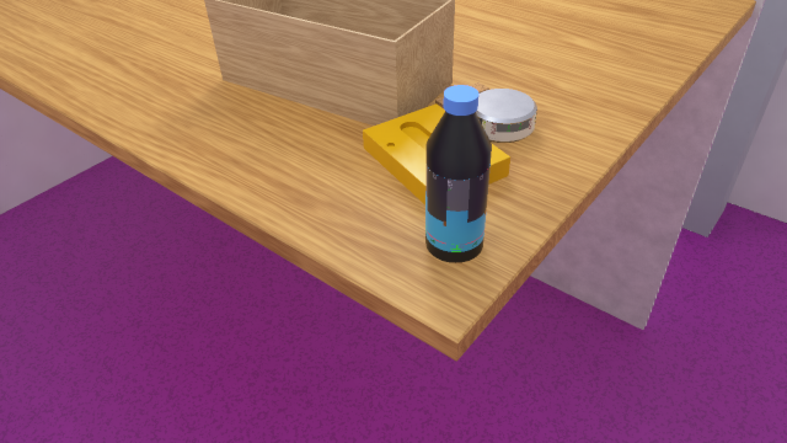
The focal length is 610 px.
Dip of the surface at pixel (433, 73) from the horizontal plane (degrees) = 90°
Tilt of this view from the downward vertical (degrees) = 49°
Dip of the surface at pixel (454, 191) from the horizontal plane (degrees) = 90°
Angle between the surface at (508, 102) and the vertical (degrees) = 90°
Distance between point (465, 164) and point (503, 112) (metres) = 0.255 metres
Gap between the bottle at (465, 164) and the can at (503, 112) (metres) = 0.163 metres
